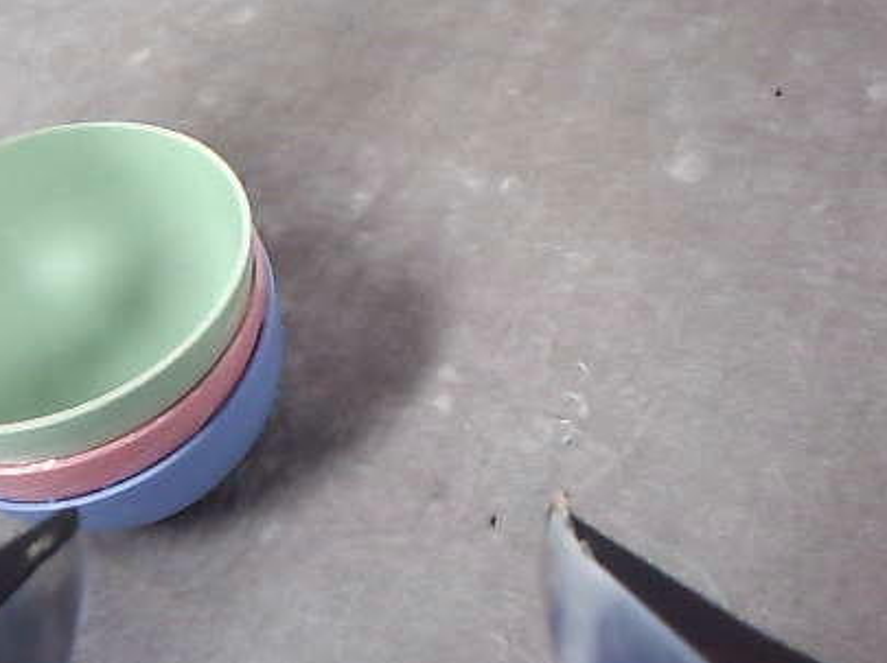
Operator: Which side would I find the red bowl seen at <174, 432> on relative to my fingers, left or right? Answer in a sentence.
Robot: The side of the gripper that the red bowl seen at <174, 432> is on is the left.
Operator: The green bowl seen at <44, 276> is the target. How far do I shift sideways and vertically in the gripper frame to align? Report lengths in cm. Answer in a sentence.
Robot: The alignment correction needed for the green bowl seen at <44, 276> in the gripper's own frame is 11.7 cm to the left and 5.6 cm down.
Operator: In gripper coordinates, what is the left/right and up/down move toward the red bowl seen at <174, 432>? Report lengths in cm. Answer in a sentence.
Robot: The in-plane displacement from the gripper axis to the red bowl seen at <174, 432> amounts to 4.7 cm to the left and 7.5 cm down.
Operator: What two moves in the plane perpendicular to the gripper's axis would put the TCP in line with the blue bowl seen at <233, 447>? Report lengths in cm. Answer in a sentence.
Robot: The sideways and vertical offset from the gripper's axis to the blue bowl seen at <233, 447> is 3.0 cm to the left and 9.6 cm down.
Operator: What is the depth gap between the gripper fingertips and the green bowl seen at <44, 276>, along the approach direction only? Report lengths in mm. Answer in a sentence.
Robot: In the pointing direction, the distance still to close between the jaws and the green bowl seen at <44, 276> is 296 mm.
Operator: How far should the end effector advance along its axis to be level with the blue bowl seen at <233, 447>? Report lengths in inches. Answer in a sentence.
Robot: In the pointing direction, the distance still to close between the jaws and the blue bowl seen at <233, 447> is 8.3 in.
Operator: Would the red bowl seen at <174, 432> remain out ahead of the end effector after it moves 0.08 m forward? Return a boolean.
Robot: True
